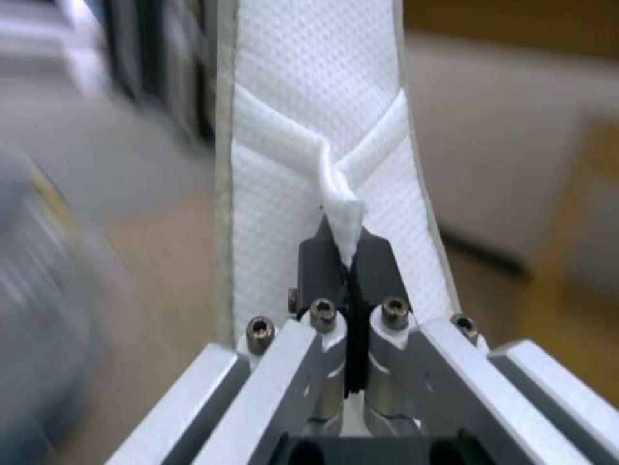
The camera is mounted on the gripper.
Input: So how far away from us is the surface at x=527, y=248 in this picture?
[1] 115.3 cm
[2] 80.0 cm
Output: 1
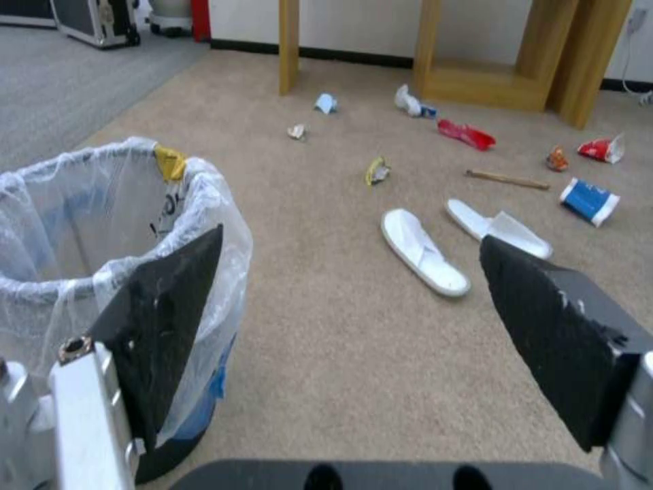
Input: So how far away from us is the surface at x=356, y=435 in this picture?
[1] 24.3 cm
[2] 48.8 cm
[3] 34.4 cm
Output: 2
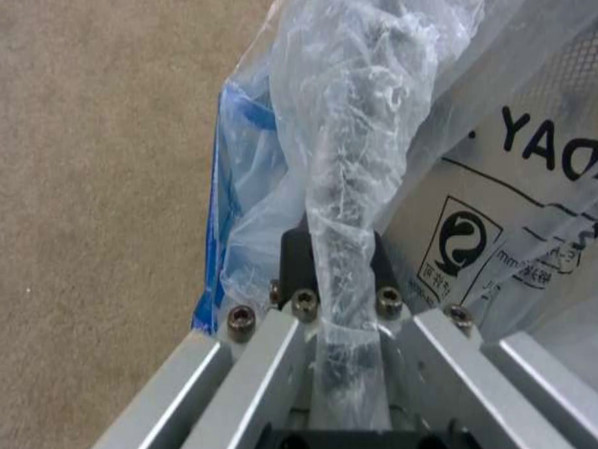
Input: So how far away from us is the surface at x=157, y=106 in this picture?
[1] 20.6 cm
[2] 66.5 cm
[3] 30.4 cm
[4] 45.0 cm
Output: 4
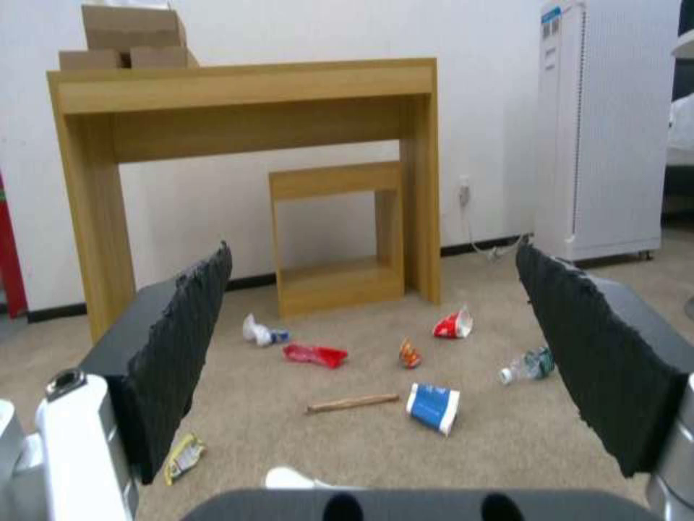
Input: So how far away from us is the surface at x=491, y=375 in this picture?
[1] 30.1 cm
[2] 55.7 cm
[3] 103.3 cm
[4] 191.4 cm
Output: 3
